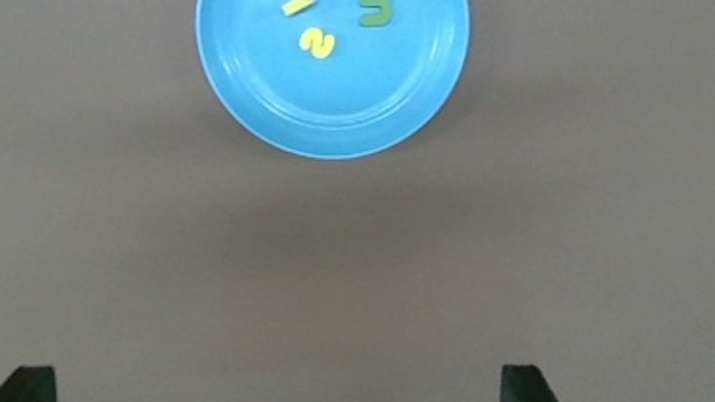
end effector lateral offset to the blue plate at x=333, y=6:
13mm right.
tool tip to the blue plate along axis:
406mm.
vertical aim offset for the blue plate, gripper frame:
95mm up.
